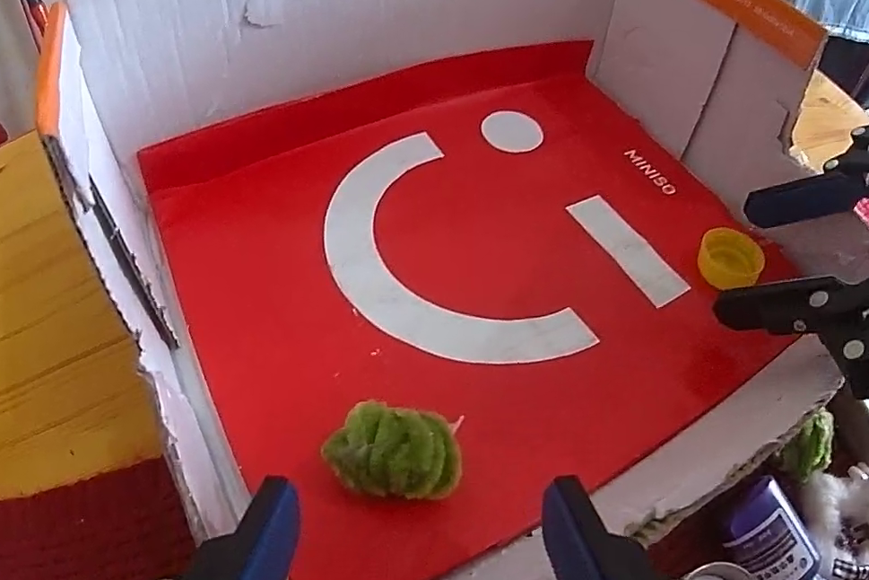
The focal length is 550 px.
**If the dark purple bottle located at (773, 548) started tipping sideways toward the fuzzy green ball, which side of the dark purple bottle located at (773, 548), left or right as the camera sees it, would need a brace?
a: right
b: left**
b: left

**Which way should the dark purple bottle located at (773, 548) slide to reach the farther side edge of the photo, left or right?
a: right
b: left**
b: left

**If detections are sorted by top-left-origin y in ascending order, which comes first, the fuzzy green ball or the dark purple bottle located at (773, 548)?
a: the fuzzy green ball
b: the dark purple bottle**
a: the fuzzy green ball

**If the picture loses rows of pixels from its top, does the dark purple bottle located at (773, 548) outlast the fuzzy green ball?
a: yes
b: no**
a: yes

